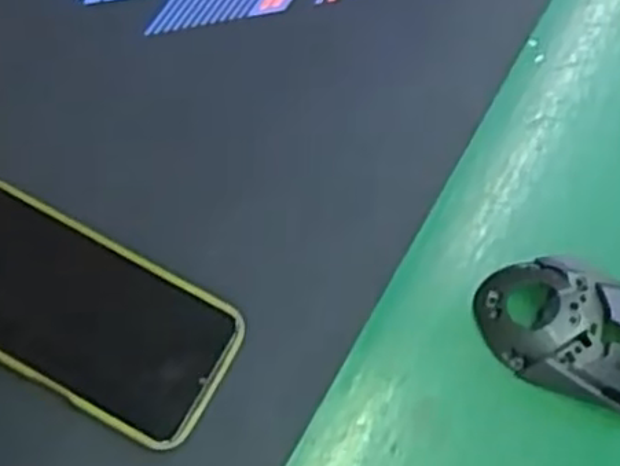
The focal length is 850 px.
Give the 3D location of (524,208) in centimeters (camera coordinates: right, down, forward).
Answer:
(12.1, -1.4, 49.0)

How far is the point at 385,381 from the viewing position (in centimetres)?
44.6

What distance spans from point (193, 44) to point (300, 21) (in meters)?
0.07

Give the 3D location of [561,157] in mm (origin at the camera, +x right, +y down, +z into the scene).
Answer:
(146, -44, 505)

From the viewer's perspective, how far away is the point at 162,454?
0.42m

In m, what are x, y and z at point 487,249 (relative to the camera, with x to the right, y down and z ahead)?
(0.098, 0.009, 0.478)

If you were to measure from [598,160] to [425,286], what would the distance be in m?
0.14

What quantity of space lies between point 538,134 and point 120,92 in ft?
0.80

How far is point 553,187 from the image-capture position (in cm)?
49.8

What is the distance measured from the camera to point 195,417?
0.41 meters

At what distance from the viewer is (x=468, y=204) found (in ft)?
1.58

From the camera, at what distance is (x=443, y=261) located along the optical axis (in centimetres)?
47.0

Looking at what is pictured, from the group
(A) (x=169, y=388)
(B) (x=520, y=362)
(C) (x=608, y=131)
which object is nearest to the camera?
(A) (x=169, y=388)

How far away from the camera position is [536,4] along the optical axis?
0.53 metres

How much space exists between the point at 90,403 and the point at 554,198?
0.28 metres

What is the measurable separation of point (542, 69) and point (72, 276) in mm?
303

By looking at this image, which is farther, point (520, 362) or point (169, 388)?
point (520, 362)

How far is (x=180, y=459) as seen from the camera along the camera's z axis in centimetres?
41.7

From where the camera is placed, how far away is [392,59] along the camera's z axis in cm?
50.5

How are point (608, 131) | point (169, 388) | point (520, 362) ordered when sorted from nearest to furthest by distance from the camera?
point (169, 388), point (520, 362), point (608, 131)

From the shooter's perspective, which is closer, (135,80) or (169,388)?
(169,388)

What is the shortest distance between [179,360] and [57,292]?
72 millimetres

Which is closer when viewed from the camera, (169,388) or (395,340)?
(169,388)
